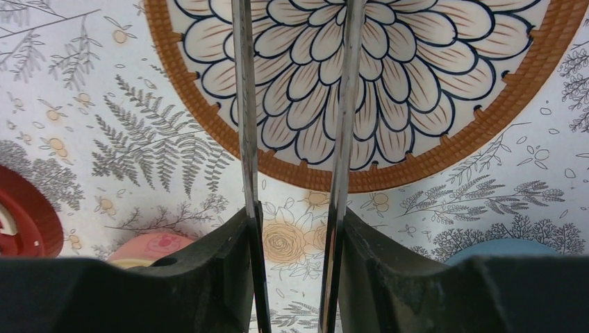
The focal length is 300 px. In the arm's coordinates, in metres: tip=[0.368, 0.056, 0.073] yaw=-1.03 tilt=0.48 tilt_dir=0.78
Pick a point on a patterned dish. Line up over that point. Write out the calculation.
Patterned dish: pixel (460, 55)
Where the gripper would land: (303, 177)
Offset right in the image ≈ 0.085 m
Offset up in the image ≈ 0.068 m
Image right, in the arm's axes = (cos(yaw), sin(yaw)) = (cos(-1.03), sin(-1.03)) = (0.515, -0.857)
Image up, in the arm's axes = (-sin(yaw), cos(yaw)) = (0.857, 0.515)
Move = offset right × image right + offset up × image up = 0.085 × (0.515, -0.857) + 0.068 × (0.857, 0.515) = (0.102, -0.038) m
New position = tip + move = (0.368, 0.056) + (0.102, -0.038) = (0.470, 0.018) m
Distance to move = √(0.102² + (-0.038)²) = 0.109 m
Already lined up (within 0.02 m)? 0.109 ≥ 0.02, so no
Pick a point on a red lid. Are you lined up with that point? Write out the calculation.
Red lid: pixel (31, 232)
Where the gripper would land: (303, 177)
Offset right in the image ≈ -0.239 m
Offset up in the image ≈ -0.073 m
Image right, in the arm's axes = (cos(yaw), sin(yaw)) = (cos(-1.03), sin(-1.03)) = (0.515, -0.857)
Image up, in the arm's axes = (-sin(yaw), cos(yaw)) = (0.857, 0.515)
Move = offset right × image right + offset up × image up = -0.239 × (0.515, -0.857) + (-0.073) × (0.857, 0.515) = (-0.186, 0.167) m
New position = tip + move = (0.368, 0.056) + (-0.186, 0.167) = (0.182, 0.223) m
Distance to move = √((-0.186)² + 0.167²) = 0.250 m
Lined up (within 0.02 m)? 0.250 ≥ 0.02, so no
